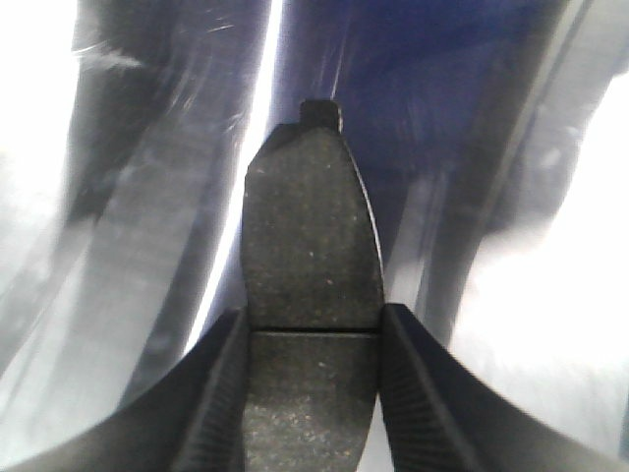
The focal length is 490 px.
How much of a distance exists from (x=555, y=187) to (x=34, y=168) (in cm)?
24.4

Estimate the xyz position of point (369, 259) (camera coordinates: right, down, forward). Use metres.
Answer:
(0.013, 0.009, 0.116)

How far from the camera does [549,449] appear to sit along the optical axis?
6.2cm

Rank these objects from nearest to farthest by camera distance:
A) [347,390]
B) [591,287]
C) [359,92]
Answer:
[347,390], [591,287], [359,92]

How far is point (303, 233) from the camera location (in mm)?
114

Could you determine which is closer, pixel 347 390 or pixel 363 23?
pixel 347 390

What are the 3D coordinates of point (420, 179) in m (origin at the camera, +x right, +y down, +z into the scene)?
(0.048, -0.018, 0.222)

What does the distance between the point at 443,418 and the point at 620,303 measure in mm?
171

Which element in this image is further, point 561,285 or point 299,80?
point 299,80

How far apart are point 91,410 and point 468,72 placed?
8.97 inches

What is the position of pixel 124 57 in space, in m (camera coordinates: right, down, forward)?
(-0.097, -0.083, 0.251)

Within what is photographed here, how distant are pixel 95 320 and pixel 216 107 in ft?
0.373

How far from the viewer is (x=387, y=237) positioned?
0.217 meters

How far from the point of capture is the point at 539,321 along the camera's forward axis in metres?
0.207

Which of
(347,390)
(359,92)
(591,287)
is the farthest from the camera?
(359,92)

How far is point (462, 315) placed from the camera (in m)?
0.210

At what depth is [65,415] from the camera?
21.1cm

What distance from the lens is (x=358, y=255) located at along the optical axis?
0.115 m

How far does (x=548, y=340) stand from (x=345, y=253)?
0.135m

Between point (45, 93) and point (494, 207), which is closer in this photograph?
point (494, 207)

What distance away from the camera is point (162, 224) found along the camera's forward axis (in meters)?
0.227

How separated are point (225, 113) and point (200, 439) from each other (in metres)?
0.189

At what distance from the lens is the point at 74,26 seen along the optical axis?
25.7 centimetres
